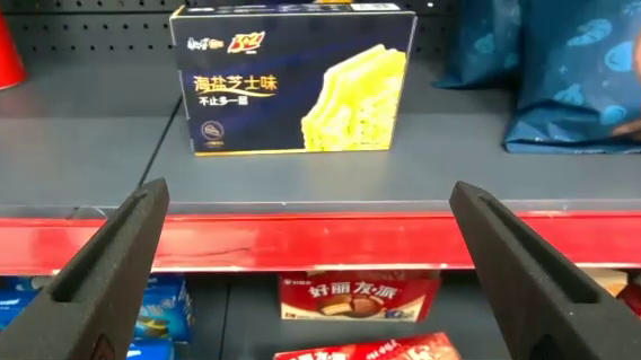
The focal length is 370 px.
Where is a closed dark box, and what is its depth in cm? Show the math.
Position in the image: (290, 78)
Edge pixels: (180, 81), (406, 75)
Size in the image = sqrt((406 - 180)^2 + (81 - 75)^2) = 226 px
Physical size: about 18.1 cm
Depth = focal length * physical size / size in the image = 370 * 18.1 / 226 = 29.6 cm
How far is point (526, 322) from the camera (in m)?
0.085
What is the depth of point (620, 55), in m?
0.270
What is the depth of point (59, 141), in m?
0.349
